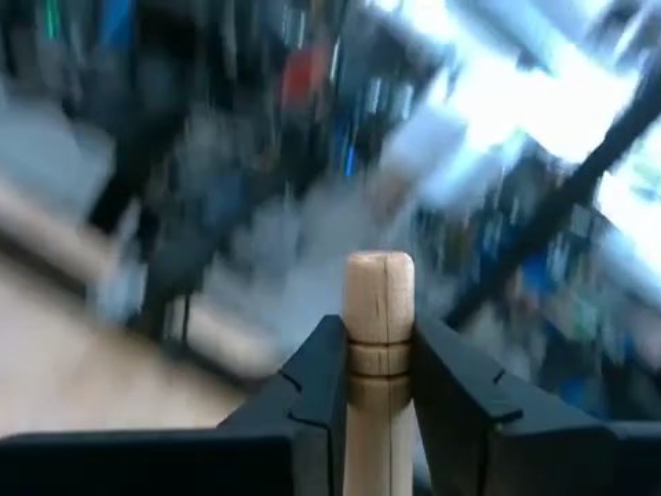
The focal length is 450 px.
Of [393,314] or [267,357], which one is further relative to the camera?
[267,357]

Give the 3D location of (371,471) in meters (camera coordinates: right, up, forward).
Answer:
(0.009, -0.048, 0.095)

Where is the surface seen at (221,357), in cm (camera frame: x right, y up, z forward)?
(-17.1, -17.1, 69.2)

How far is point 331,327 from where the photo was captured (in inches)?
3.82

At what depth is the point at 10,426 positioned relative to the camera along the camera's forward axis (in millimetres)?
428

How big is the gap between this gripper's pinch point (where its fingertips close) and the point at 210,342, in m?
0.64

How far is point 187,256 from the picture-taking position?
621mm

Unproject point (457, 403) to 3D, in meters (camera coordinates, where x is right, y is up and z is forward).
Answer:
(0.019, -0.024, 0.068)

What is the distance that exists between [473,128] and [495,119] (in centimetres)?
15.4

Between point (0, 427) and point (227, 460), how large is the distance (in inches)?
20.40

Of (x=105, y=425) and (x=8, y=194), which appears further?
(x=8, y=194)

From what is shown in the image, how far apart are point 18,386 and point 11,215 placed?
31.7 centimetres

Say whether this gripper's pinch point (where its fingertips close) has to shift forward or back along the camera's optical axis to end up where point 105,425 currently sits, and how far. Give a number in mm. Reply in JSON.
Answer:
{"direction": "forward", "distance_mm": 384}

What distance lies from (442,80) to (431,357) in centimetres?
318.4

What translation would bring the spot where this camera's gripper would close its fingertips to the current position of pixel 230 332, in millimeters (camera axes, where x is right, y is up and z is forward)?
(-184, -127, 666)

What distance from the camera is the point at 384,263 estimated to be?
98 millimetres

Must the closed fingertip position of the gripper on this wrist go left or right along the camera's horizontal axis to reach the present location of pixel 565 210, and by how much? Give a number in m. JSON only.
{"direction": "right", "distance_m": 0.305}

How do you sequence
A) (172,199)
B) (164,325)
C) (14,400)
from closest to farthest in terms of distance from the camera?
(14,400)
(164,325)
(172,199)

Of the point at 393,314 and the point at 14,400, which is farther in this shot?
the point at 14,400

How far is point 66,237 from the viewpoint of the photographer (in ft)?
2.33

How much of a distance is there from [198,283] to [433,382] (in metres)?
0.60

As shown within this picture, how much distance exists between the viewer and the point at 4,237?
2.008 feet

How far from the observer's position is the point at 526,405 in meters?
0.06

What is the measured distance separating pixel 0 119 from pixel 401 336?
259.2 centimetres

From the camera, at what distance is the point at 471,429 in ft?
0.21

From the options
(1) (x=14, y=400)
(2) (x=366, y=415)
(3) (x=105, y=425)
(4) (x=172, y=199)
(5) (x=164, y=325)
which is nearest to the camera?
(2) (x=366, y=415)

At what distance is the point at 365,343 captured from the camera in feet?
0.32
